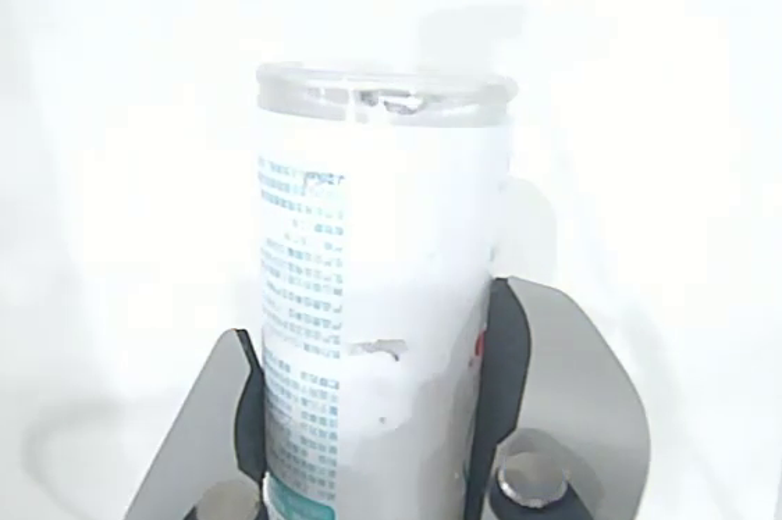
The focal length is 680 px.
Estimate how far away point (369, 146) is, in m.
0.08
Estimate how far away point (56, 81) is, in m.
0.16
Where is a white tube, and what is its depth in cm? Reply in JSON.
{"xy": [383, 175], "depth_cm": 8.6}
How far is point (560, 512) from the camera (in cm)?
8.2
